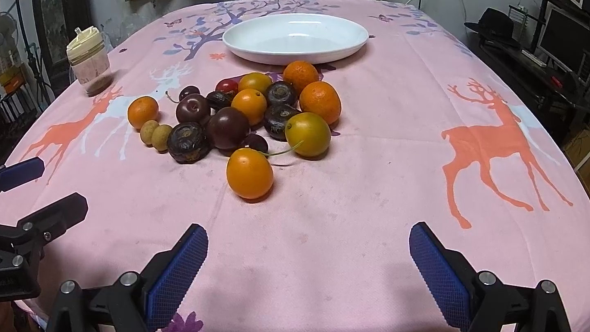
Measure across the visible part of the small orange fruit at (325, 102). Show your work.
True size ≈ 4.2 cm
Endpoints: (303, 91), (341, 110)
Size in pixels = √((341 − 303)² + (110 − 91)²) = 42 px
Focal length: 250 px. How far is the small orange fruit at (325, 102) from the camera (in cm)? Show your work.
Depth = focal length × true size ÷ size in pixels = 250 × 4.2 ÷ 42 = 25.0 cm
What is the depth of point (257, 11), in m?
0.630
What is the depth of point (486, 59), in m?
1.002
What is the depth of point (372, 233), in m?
0.168
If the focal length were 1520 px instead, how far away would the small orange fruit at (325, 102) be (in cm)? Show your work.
Depth = focal length × true size ÷ size in pixels = 1520 × 4.2 ÷ 42 = 152.0 cm
